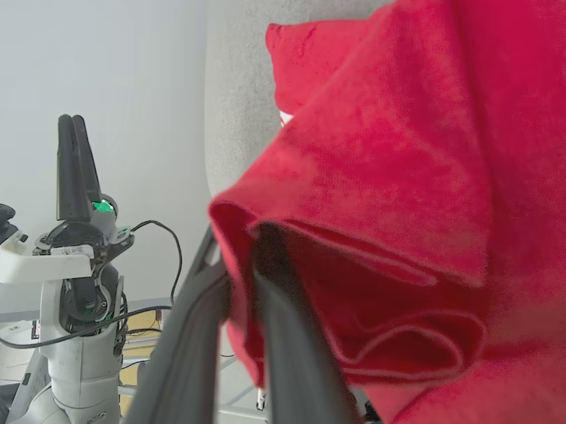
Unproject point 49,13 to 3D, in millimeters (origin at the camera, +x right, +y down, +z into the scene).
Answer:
(-414, -357, 547)

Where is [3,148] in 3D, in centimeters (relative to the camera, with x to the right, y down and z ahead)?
(-50.2, -11.3, 55.2)

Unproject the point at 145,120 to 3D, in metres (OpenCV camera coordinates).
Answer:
(-0.270, -0.181, 0.645)

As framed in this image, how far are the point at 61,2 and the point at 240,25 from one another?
411 mm

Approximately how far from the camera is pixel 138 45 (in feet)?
2.02

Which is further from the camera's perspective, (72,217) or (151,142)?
(151,142)

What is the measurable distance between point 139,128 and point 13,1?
0.30 meters

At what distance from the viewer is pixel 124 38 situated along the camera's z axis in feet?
1.98

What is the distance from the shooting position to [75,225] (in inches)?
10.29

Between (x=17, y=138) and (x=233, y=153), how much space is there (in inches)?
17.43

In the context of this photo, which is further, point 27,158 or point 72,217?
point 27,158

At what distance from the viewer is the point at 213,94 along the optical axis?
51.5 centimetres

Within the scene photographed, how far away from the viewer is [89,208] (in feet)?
0.87

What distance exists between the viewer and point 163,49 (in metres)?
0.64

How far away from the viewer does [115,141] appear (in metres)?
0.63

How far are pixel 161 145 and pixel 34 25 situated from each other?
303 millimetres

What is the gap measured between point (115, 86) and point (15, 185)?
0.26 meters

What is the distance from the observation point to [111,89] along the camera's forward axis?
1.996 ft

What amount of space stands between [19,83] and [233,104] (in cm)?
43.4

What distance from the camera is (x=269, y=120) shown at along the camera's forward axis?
313 mm
